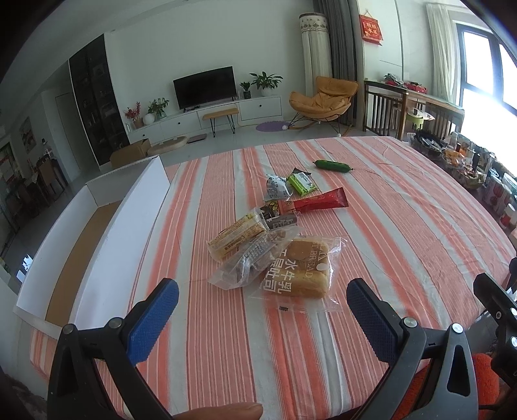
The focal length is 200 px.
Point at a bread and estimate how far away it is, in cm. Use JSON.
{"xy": [300, 273], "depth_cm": 22.7}
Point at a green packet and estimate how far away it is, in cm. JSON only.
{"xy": [299, 180], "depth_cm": 41.9}
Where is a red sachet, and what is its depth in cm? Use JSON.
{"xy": [334, 199], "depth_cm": 35.5}
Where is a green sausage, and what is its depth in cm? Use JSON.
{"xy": [329, 165], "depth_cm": 47.7}
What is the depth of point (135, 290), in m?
0.278
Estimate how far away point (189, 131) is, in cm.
251.9
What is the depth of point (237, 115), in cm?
249.2
